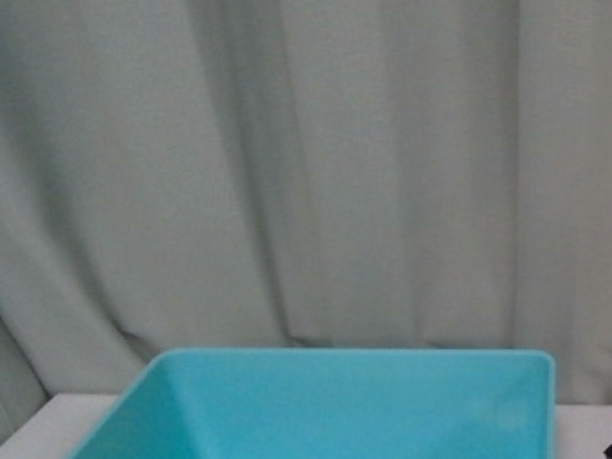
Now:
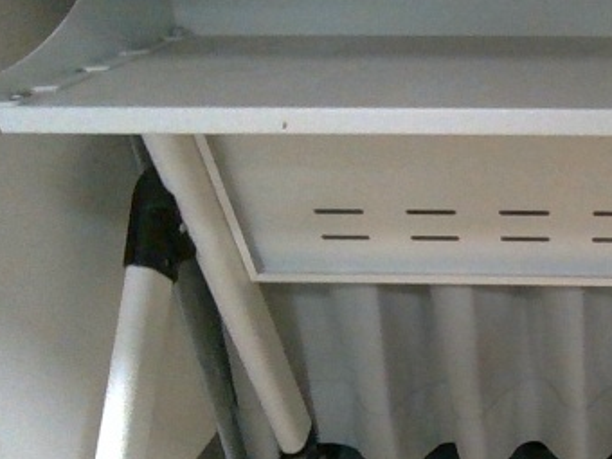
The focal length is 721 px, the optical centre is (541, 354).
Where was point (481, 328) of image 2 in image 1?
hidden
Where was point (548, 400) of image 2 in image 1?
hidden
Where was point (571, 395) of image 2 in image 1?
hidden
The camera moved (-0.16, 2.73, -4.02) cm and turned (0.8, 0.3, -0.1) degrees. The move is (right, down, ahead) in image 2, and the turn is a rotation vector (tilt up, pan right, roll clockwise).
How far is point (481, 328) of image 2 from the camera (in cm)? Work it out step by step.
In image 1: hidden, so can't triangulate
Estimated depth ~ 79.9 cm
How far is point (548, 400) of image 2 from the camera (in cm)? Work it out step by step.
In image 1: hidden, so can't triangulate
Estimated depth ~ 84.6 cm
